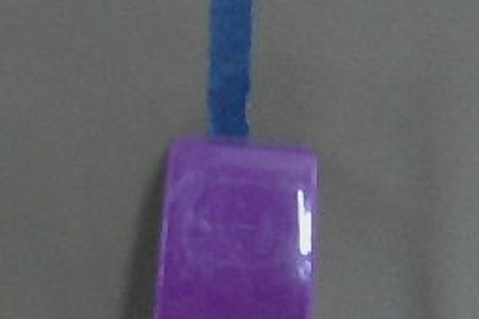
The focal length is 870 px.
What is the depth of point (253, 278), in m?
0.177
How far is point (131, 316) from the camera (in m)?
0.206
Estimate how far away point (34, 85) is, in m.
0.207
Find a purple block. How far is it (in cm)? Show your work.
Location: (238, 233)
Opposite edges: (163, 239), (312, 250)
Size in pixels = sqrt((312 - 163)^2 + (250 - 239)^2) = 149 px
Actual size ≈ 3.0 cm
Distance = focal length * actual size / size in pixels = 870 * 3.0 / 149 = 17.5 cm
